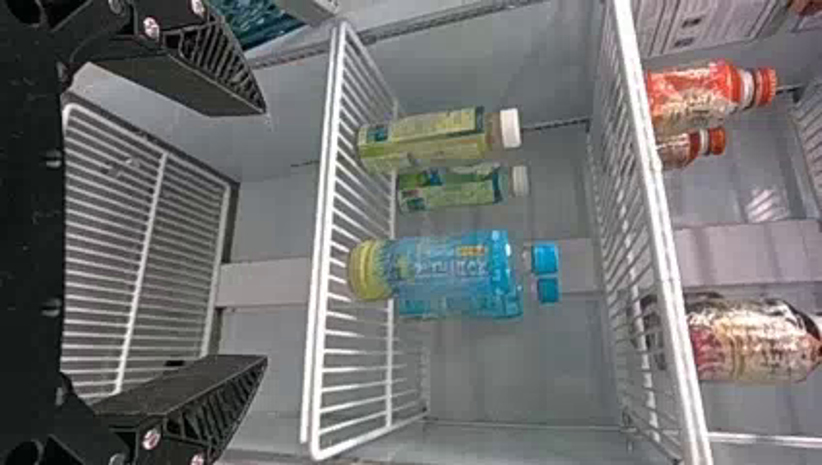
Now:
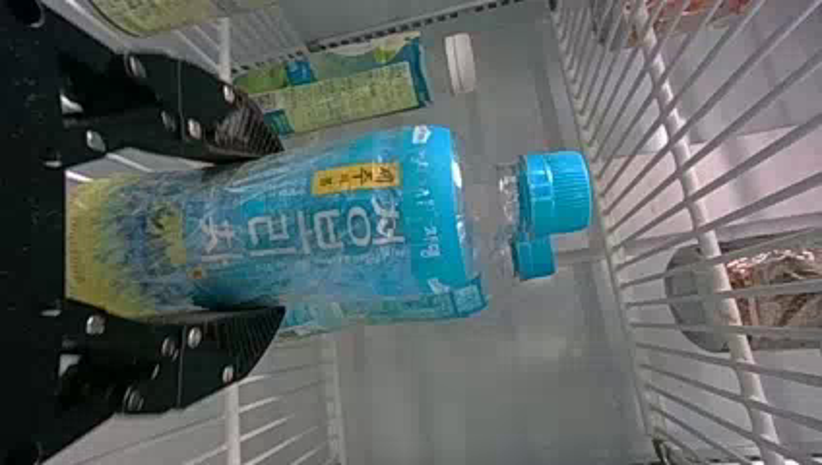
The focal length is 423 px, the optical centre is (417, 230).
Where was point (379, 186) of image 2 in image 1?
[480, 254]
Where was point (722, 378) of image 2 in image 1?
[675, 383]
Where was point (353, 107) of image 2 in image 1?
[461, 200]
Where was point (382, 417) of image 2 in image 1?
[453, 382]
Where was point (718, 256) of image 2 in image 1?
[632, 300]
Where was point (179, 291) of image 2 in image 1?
[402, 287]
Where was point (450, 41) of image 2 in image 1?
[515, 169]
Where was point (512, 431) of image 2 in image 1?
[535, 400]
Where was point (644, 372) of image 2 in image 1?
[619, 371]
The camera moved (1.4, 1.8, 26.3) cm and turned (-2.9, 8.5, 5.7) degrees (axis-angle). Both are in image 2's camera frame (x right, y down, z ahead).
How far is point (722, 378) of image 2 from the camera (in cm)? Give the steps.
Same point in image 1: (675, 383)
Lens distortion: small
Corrected for the turn = (675, 383) rotated by (2.9, -8.5, -5.7) degrees = (604, 328)
Parallax in x = 604 - 722 = -118 px
Pixels from centre = 604 - 417 = 187 px
Depth = (focal length * move right - pixels from centre * move ahead) / parallax = (423 * 1.4 - 187 * 26.3) / (-118) = (592.2 - 4918.1) / (-118) = -4325.9 / (-118) = 36.7 cm
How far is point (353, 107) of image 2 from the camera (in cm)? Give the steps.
Same point in image 1: (461, 200)
Lens distortion: small
Corrected for the turn = (461, 200) rotated by (2.9, -8.5, -5.7) degrees = (394, 177)
Parallax in y = 177 - 107 = 70 px
Pixels from centre = 177 - 230 = -53 px
Depth = (focal length * move down - pixels from centre * move ahead) / parallax = (423 * 1.8 - (-53) * 26.3) / 70 = (761.4 - (-1393.9)) / 70 = 2155.3 / 70 = 30.8 cm
